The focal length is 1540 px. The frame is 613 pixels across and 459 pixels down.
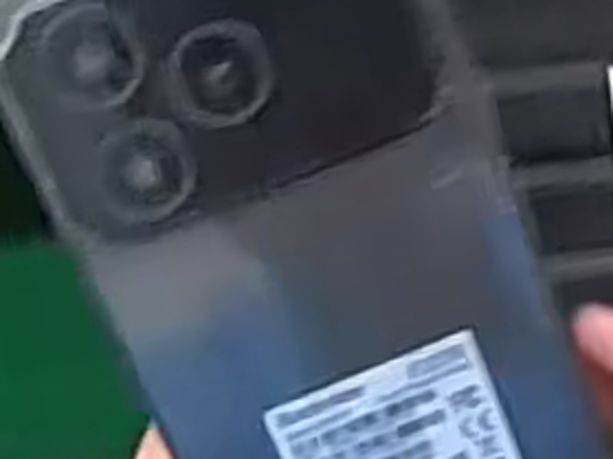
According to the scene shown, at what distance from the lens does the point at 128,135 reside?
0.842 feet

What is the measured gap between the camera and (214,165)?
0.262m

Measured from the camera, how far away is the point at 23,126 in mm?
257

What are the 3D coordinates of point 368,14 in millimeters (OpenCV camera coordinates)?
(10, -36, 259)

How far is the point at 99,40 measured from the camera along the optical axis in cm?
25.1

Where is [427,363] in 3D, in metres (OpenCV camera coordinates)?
(0.022, 0.024, 0.278)

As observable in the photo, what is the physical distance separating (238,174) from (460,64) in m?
0.042

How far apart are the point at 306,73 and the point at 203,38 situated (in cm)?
1.8

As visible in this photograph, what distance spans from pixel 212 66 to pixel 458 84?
0.042m

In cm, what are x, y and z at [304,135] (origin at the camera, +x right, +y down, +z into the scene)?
(0.0, -1.6, 26.2)

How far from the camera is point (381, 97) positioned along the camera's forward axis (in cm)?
26.3

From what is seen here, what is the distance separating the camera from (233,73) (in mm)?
257

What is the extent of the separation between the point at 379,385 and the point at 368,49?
0.061 m

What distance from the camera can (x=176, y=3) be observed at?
0.827ft

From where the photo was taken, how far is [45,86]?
25.3cm

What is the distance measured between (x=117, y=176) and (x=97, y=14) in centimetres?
2.7

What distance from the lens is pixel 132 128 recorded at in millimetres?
256
